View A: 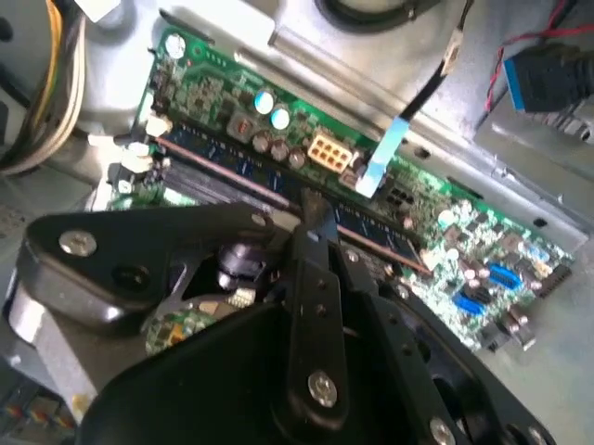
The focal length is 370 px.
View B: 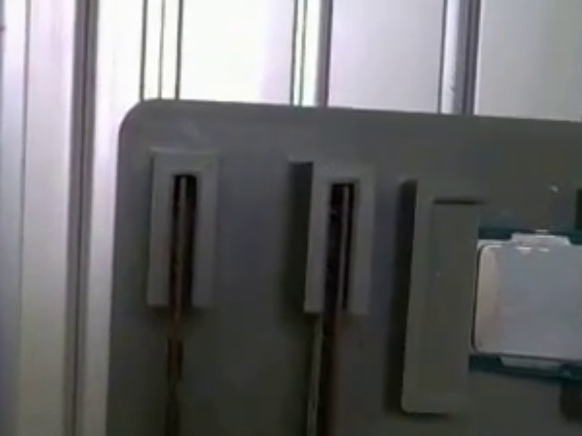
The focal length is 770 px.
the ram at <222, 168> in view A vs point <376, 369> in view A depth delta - 7.4 centimeters
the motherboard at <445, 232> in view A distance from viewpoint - 19.7 centimeters
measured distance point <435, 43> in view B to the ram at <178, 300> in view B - 9.6 centimeters
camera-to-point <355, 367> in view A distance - 8.0 centimeters
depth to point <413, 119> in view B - 20.4 centimeters
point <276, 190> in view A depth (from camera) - 15.9 centimeters
